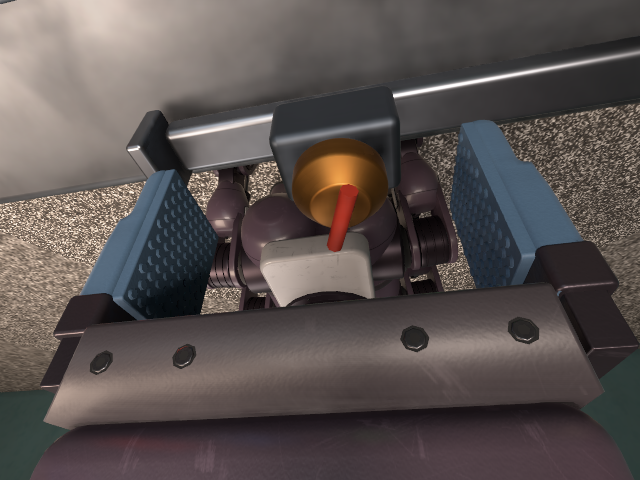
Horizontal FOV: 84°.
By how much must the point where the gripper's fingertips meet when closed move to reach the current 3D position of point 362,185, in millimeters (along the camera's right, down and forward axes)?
(14, 0, -11)

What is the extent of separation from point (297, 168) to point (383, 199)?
0.034m

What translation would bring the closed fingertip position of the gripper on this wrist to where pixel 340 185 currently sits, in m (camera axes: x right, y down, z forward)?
(0.007, 0.001, -0.012)

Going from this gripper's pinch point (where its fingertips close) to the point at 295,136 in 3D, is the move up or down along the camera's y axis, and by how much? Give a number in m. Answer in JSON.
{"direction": "up", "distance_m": 0.020}

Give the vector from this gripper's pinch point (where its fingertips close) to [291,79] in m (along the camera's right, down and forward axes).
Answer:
(-0.013, -0.054, 0.030)

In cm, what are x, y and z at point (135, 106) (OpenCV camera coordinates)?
(-8.9, -6.4, 17.0)

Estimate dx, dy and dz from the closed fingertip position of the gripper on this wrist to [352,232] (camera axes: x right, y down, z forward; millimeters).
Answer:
(53, 7, 450)

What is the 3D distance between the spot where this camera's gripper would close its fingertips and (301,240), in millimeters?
459

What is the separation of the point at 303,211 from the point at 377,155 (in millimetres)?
34

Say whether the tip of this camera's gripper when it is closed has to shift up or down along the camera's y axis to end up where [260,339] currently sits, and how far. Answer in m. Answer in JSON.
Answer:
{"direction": "down", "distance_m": 0.038}

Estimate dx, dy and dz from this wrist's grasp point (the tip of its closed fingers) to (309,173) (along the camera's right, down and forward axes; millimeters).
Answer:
(-4, -4, -9)

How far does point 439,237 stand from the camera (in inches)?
25.10

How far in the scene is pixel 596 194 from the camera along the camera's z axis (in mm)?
1264

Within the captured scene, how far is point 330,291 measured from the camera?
638mm

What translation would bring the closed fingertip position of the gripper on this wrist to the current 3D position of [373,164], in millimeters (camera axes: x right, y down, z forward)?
(18, -7, -10)

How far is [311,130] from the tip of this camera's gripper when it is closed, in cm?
2.2

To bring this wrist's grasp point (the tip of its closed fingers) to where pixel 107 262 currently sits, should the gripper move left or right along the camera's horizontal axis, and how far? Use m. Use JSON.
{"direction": "left", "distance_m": 0.059}

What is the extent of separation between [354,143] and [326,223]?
0.030m

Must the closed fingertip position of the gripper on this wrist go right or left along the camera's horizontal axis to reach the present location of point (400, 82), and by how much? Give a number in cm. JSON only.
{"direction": "right", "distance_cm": 3.4}

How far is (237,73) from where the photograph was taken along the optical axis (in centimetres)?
15.8
